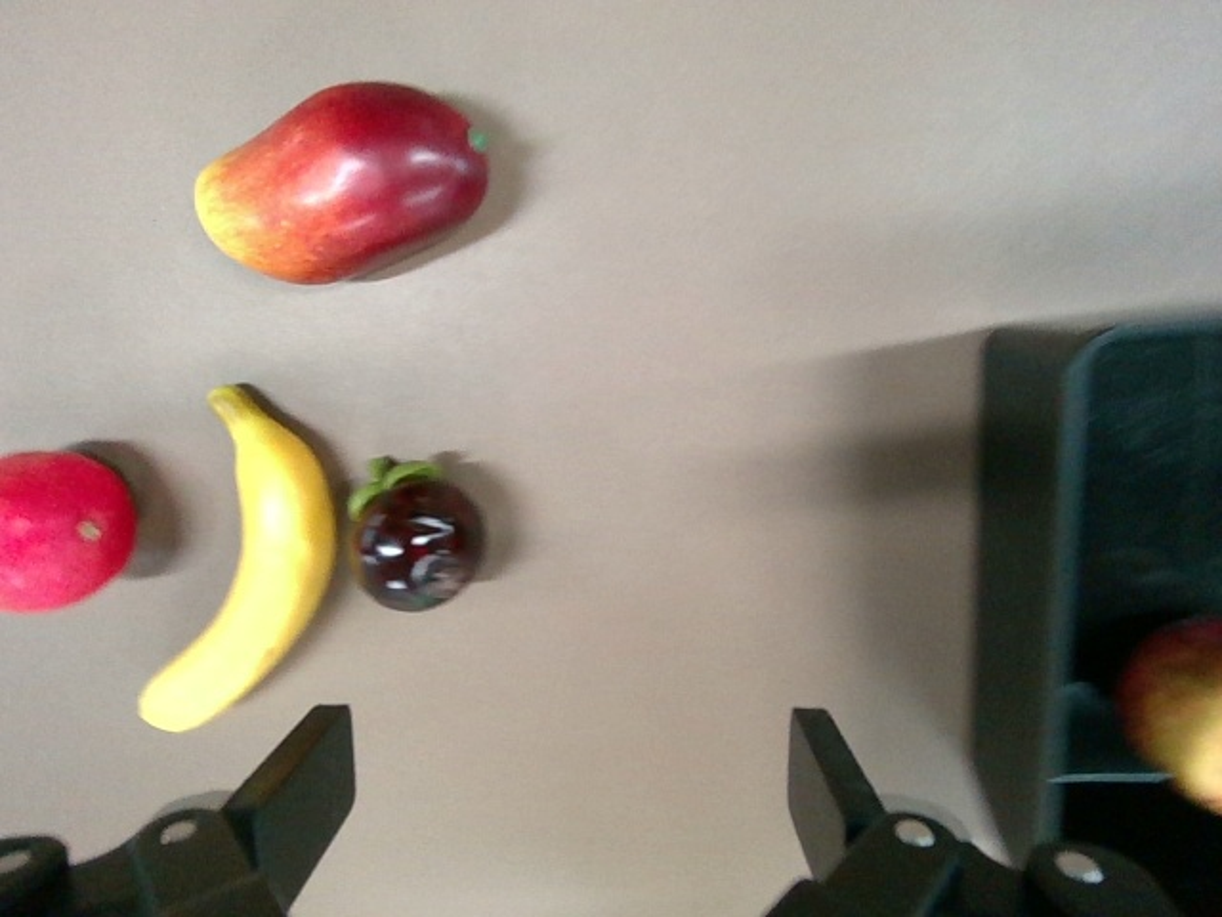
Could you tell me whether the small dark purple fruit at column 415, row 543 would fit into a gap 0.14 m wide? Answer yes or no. yes
